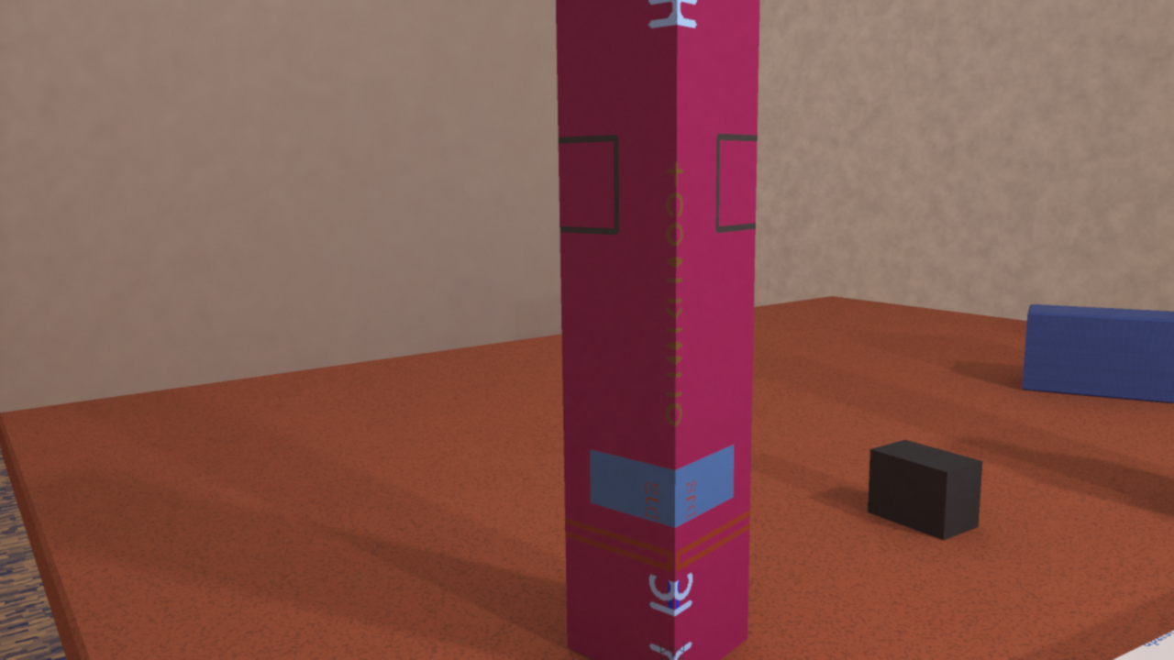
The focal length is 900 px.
Q1. how much further back is pixel (226, 41) compared to pixel (966, 478)
A1. 2.62m.

Q2. What is the distance between the camera and the block located at (924, 489)?
A2. 0.37m.

Q3. Find the depth of pixel (182, 57).
A3. 2.91m.

Q4. How long would a straight line from the block located at (924, 489) to pixel (54, 338) be?
A4. 3.00m.

Q5. i need the depth for pixel (602, 185)
A5. 0.25m.

Q6. Who is nearer to the camera, pixel (54, 338) or pixel (935, 450)?
A6. Pixel (935, 450).

